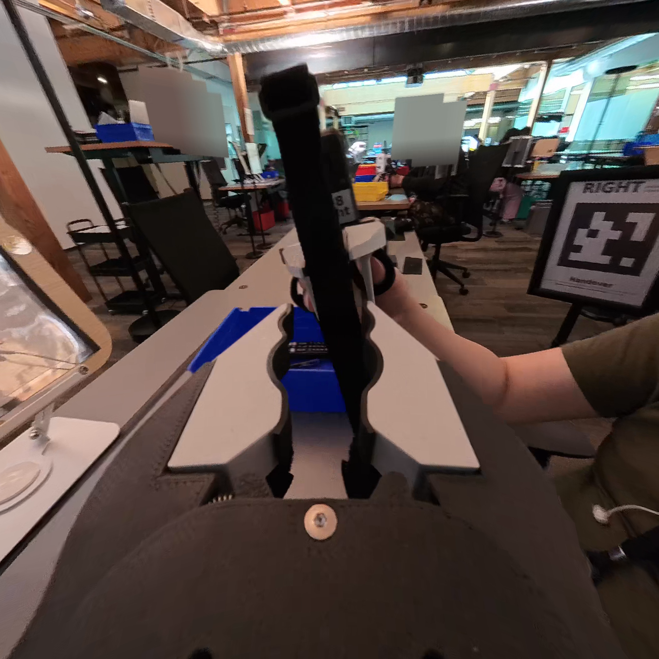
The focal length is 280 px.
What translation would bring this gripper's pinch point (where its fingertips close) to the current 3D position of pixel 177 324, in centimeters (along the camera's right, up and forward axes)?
(-41.3, -0.2, 59.8)

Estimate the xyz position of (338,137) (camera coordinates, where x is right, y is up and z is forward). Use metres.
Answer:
(0.008, 0.164, 0.236)

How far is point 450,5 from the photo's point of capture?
417.5 cm

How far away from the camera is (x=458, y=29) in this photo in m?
4.489

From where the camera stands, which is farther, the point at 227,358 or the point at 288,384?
the point at 288,384

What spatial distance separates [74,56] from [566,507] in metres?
8.170

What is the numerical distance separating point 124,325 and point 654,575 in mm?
2777

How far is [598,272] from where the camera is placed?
66.4 centimetres

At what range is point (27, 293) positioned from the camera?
35.7cm

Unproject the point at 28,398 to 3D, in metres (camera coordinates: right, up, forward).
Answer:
(-0.359, -0.082, 0.329)

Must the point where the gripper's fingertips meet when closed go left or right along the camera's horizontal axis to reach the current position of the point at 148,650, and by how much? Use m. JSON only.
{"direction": "left", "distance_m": 0.024}

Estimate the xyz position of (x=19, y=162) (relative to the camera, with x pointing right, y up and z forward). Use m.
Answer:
(-3.963, 2.130, 3.533)

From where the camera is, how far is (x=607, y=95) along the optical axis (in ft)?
14.931

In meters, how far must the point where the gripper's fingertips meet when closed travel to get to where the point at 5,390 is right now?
0.411

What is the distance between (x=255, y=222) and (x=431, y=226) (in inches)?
127.58

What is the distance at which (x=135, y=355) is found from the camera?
0.642m

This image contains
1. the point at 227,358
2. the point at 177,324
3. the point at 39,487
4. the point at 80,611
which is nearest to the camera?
the point at 80,611

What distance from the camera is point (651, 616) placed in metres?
0.252

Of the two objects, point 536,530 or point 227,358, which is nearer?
point 536,530

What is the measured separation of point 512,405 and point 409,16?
6318mm

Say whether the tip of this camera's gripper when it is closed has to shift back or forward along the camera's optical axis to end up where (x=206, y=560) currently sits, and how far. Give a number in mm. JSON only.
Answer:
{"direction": "back", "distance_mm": 107}

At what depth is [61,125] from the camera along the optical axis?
1418 mm

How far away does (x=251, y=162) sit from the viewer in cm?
330.1

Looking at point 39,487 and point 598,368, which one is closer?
point 598,368

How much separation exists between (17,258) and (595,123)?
7.350 meters

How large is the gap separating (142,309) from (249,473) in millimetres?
2742

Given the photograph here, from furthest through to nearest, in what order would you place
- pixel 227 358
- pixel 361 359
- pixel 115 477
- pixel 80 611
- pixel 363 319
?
pixel 361 359 → pixel 363 319 → pixel 227 358 → pixel 115 477 → pixel 80 611
